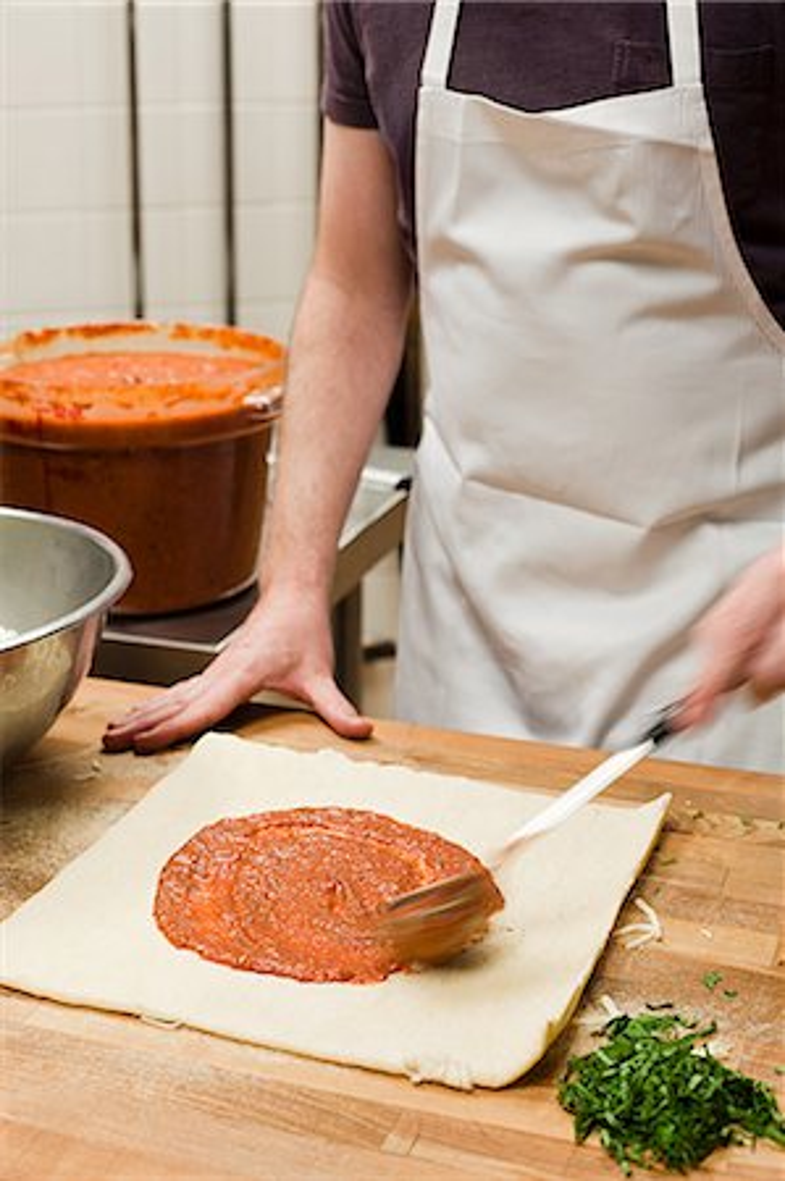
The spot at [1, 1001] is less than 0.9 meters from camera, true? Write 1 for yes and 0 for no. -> 0
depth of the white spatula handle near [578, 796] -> 2.10 meters.
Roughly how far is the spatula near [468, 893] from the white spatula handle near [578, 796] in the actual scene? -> 0.12 meters.
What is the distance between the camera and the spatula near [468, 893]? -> 2.05 meters.
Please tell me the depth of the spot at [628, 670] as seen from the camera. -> 2.55 meters.
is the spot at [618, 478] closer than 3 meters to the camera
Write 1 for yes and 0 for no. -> 1
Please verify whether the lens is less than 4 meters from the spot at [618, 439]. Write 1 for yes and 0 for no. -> 1
